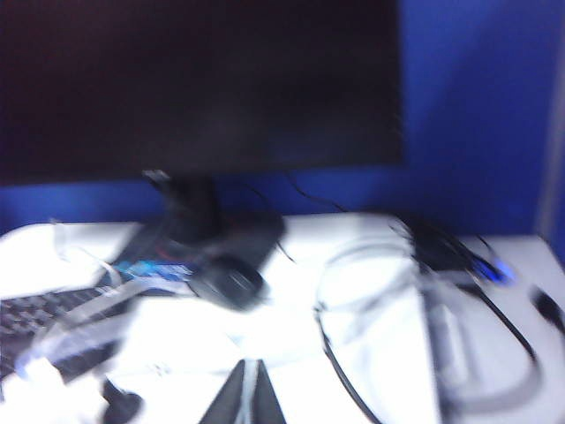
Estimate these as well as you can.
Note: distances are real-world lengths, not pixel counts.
distance pixel x=183, y=285 and pixel x=235, y=235

Approximately 122 millimeters.

Depth reading at pixel x=183, y=285?

Approximately 530 millimeters.

What's the distance to pixel x=287, y=154 from the camera position?

Approximately 462 millimeters.

